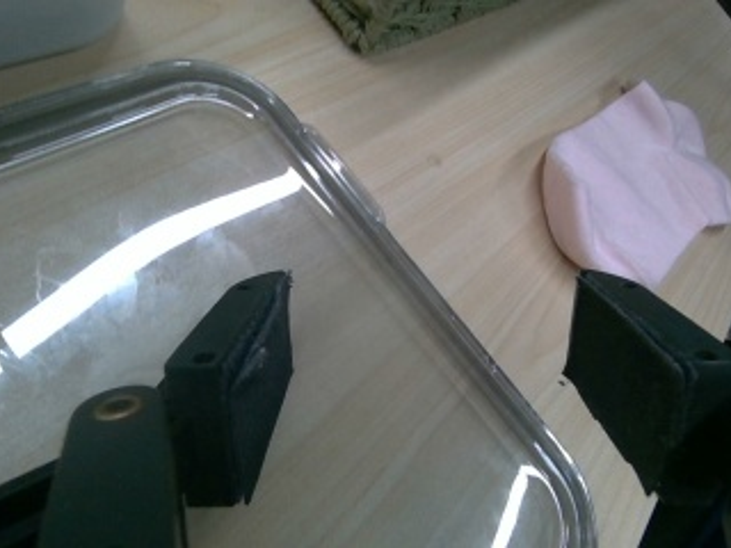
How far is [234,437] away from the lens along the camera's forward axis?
0.227 ft

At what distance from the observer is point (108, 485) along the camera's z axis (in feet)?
0.174

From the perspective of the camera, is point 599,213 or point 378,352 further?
point 599,213

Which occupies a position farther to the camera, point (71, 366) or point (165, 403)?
point (71, 366)

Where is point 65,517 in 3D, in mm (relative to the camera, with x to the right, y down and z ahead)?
(-29, 24, 49)

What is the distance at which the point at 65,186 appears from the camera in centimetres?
12.9

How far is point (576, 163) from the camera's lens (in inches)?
8.79

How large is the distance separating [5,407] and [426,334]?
110mm

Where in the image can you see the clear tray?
(357, 195)

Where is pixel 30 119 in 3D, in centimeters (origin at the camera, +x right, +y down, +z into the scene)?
(-8.6, -4.0, 13.1)

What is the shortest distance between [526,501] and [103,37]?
0.190 metres

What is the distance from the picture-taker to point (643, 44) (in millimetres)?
309

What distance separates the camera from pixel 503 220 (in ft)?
0.644

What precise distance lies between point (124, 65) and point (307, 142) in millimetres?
58

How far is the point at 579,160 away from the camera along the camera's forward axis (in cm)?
22.6

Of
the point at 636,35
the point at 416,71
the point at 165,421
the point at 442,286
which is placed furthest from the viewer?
the point at 636,35

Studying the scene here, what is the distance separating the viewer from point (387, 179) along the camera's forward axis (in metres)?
0.178
